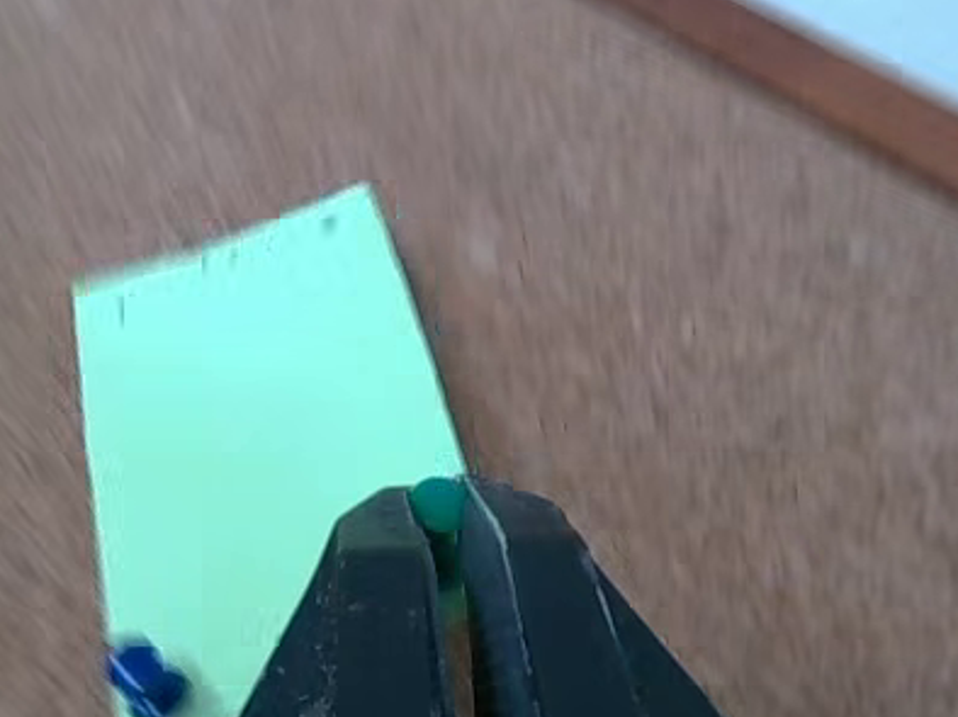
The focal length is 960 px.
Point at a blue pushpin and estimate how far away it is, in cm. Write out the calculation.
Pixel: (144, 679)
Endpoints: (110, 648), (175, 714)
Span in pixels = √((175 - 110)² + (714 - 648)²) = 93 px
True span ≈ 1.2 cm
Depth = focal length · true span / span in pixels = 960 · 1.2 / 93 = 12.4 cm
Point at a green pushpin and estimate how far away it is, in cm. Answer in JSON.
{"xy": [434, 499], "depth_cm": 9.7}
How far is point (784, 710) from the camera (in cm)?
11.2
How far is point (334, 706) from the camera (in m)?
0.066
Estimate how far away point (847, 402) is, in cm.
13.5
